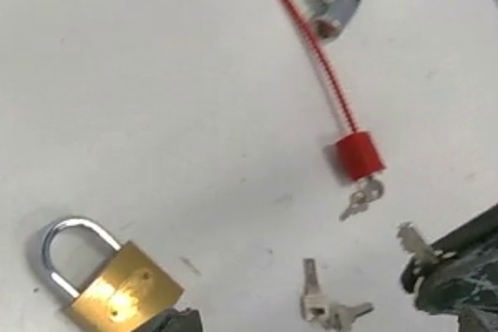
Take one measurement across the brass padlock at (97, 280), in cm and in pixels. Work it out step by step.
Actual size ≈ 4.7 cm
Endpoints: (68, 314), (133, 242)
Size in pixels = √((133 - 68)² + (314 - 242)²) = 97 px
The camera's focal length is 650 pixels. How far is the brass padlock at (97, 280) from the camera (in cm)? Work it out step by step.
Depth = focal length · actual size / size in pixels = 650 · 4.7 / 97 = 31.5 cm
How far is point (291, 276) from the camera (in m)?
0.407
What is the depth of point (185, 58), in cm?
40.1
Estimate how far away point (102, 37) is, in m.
0.367
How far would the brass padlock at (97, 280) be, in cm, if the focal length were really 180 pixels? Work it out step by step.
Depth = focal length · actual size / size in pixels = 180 · 4.7 / 97 = 8.7 cm
